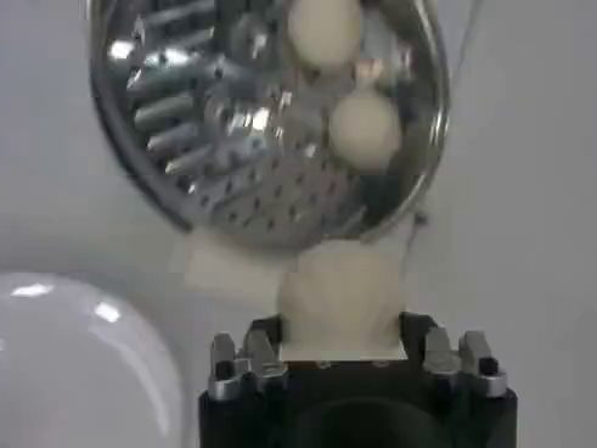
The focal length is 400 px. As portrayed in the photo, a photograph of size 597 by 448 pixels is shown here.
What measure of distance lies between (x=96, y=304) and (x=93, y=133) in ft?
0.596

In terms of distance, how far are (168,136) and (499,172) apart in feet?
1.509

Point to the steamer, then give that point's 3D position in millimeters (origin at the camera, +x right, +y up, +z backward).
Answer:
(265, 111), at (-30, 103, -376)

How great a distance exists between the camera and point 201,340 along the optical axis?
0.463 m

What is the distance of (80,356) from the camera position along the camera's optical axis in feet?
1.363

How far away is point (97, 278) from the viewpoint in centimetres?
43.8

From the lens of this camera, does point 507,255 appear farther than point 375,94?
Yes

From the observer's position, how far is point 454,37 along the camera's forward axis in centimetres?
66.8

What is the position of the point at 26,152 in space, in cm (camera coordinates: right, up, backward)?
(-27.4, 7.1, -42.4)

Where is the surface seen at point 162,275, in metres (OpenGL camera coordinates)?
(-0.151, -0.058, -0.459)

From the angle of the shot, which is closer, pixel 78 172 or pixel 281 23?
pixel 281 23

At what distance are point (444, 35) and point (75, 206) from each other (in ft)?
1.975

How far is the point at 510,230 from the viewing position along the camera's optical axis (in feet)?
1.837

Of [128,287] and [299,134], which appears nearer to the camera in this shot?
[299,134]

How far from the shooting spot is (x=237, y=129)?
36.4 centimetres

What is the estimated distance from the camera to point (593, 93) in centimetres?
64.4

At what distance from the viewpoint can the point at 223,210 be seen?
358 millimetres

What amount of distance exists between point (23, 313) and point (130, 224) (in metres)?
0.128
